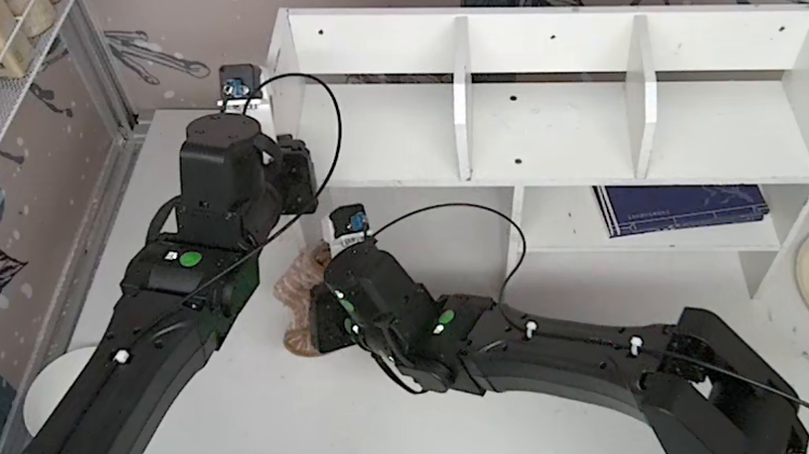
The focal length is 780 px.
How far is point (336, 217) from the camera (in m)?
0.812
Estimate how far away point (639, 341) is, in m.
0.579
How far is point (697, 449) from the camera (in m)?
0.523
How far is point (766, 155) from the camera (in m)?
0.845
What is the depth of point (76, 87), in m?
1.161
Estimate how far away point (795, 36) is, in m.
0.852
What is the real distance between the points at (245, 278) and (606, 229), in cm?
47.4
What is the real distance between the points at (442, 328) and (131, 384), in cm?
28.0
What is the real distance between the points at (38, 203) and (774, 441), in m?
0.939
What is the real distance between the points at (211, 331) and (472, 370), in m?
0.223
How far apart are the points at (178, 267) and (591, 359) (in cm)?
31.2
